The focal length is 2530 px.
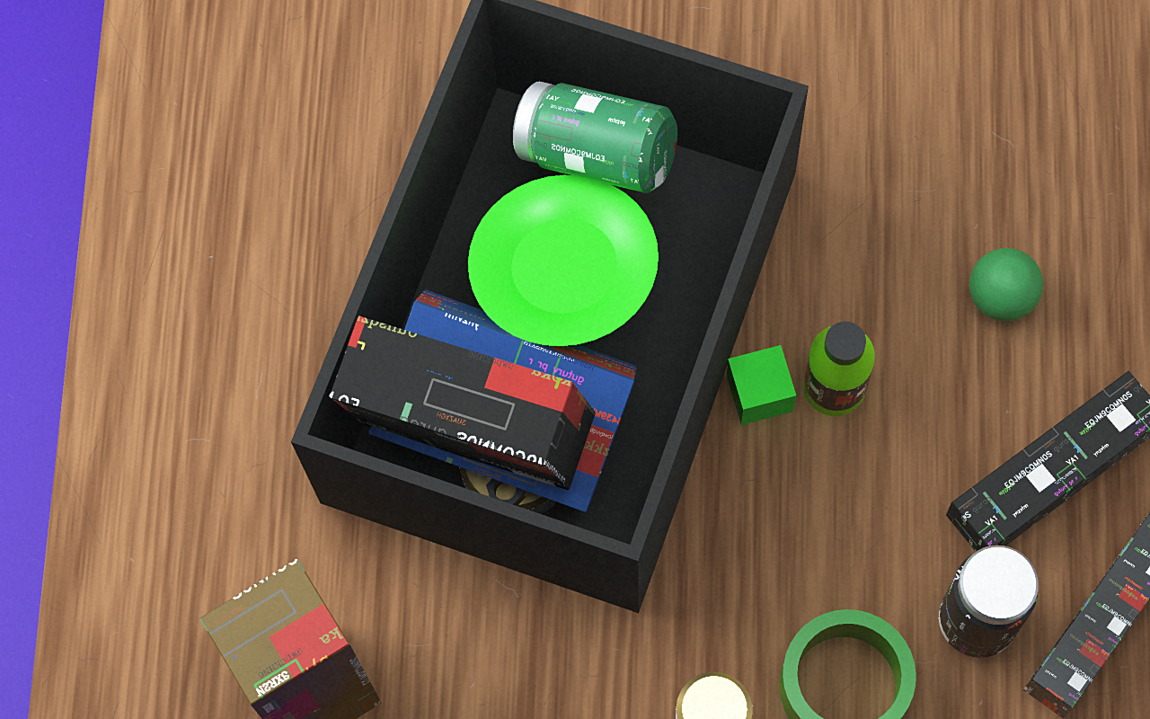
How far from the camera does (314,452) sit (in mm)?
1794

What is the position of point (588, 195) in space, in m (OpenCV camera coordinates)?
(0.010, -0.122, 1.883)

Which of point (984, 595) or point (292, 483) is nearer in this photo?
point (984, 595)

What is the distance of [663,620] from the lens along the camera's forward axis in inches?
75.39

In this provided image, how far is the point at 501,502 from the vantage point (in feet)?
5.810

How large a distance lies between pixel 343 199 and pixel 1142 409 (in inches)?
25.46

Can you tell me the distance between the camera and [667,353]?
1.977 m

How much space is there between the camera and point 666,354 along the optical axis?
6.487 feet

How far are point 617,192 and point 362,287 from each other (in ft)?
0.676

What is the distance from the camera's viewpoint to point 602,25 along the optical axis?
188.3cm

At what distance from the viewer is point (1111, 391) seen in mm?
1920

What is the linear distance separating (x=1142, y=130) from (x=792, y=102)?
13.37 inches

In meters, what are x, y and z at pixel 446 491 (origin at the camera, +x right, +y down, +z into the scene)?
(-0.090, 0.092, 1.775)

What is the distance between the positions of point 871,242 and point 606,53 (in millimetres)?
269

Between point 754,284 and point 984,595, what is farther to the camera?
point 754,284

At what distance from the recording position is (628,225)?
1870 mm

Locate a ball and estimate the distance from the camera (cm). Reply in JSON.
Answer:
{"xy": [1006, 284], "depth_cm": 193.3}
